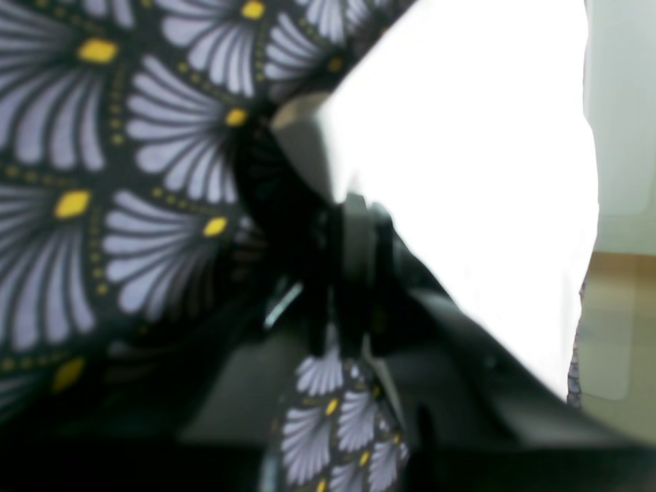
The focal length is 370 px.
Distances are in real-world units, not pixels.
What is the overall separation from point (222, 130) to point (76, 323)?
0.06 meters

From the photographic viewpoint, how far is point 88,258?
0.258 ft

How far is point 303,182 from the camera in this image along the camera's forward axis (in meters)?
0.12

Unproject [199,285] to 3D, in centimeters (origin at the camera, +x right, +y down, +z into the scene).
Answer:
(-3.3, 1.0, 9.8)

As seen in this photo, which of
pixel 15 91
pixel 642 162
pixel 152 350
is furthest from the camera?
pixel 642 162

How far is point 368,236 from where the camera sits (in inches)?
3.82

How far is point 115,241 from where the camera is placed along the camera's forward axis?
0.270 ft

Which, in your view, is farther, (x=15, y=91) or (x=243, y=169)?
(x=243, y=169)

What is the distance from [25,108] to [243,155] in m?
0.05

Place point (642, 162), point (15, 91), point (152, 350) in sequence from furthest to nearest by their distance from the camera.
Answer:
point (642, 162)
point (152, 350)
point (15, 91)

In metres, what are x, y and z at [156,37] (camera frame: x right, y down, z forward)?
(-0.039, -0.047, 0.086)

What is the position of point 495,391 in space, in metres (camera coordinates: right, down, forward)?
(0.027, 0.023, 0.057)

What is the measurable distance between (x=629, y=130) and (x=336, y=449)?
0.79 metres

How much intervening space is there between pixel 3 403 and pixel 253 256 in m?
0.06

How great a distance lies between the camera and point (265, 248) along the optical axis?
0.11 meters

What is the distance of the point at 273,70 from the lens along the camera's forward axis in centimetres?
11.0

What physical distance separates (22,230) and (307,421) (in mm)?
100

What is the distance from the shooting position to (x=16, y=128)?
6.9cm

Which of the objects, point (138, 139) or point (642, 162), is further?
point (642, 162)

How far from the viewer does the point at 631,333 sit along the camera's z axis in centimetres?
74.1

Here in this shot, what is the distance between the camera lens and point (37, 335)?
0.07m
